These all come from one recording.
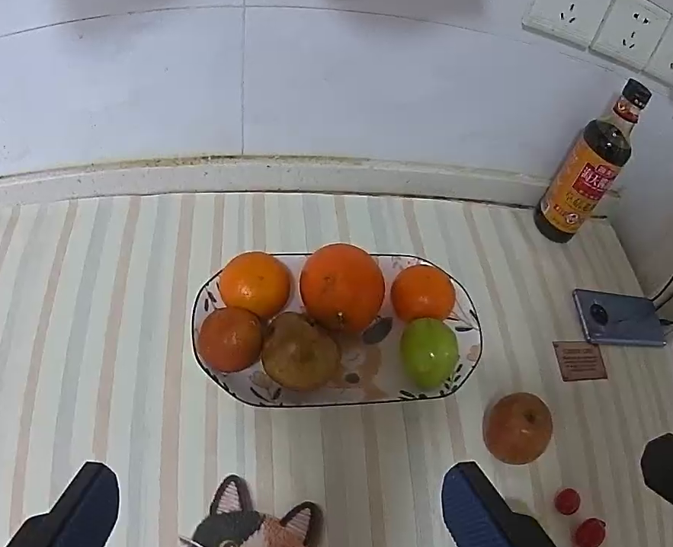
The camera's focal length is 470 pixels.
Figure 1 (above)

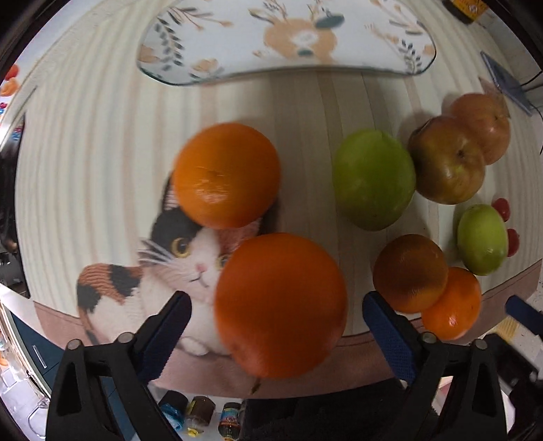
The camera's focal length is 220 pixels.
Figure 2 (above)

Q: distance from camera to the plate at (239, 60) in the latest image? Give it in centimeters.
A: I'd say 12.6 cm.
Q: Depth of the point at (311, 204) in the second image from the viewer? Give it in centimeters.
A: Roughly 13.6 cm from the viewpoint.
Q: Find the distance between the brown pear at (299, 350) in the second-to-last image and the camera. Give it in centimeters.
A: It's about 36.2 cm away.
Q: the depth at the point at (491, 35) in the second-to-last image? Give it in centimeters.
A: Close to 40.7 cm.
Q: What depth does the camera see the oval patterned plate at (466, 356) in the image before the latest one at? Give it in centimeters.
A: It's roughly 43.5 cm from the lens.
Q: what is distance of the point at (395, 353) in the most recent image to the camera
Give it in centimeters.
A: It's about 6.5 cm away.
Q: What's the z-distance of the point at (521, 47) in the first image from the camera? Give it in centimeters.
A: The camera is 41.9 cm from the point at (521, 47) in the first image.
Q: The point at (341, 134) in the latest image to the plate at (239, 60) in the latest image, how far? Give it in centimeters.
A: Roughly 9.5 cm in a straight line.
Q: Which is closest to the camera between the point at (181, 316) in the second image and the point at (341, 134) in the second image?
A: The point at (181, 316) in the second image is closest.
